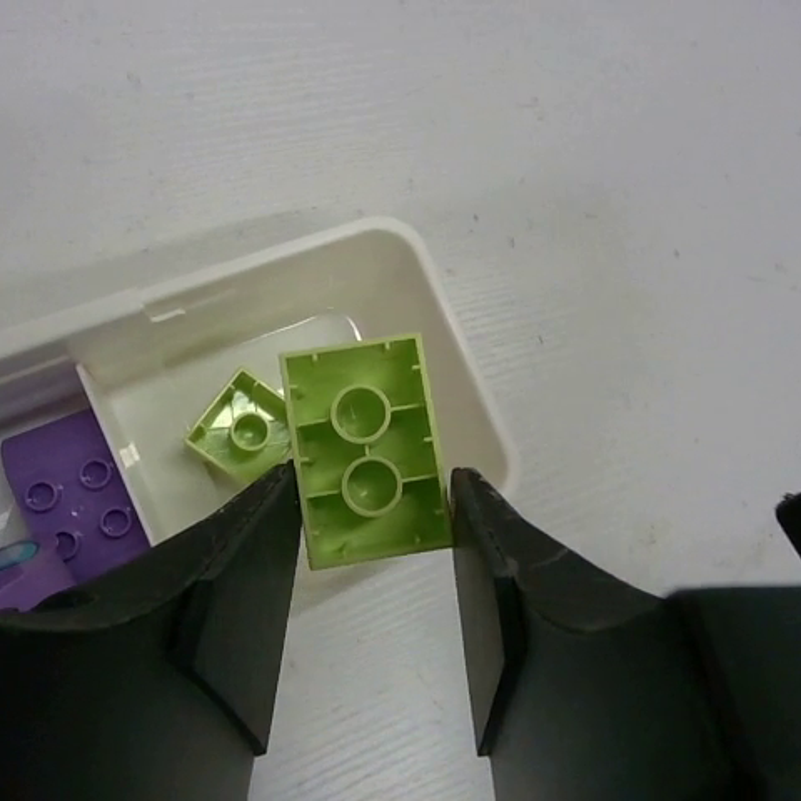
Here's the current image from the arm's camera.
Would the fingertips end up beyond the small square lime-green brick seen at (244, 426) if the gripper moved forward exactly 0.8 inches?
no
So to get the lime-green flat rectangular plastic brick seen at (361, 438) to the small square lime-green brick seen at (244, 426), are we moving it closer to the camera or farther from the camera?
farther
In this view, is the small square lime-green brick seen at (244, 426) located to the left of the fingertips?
yes
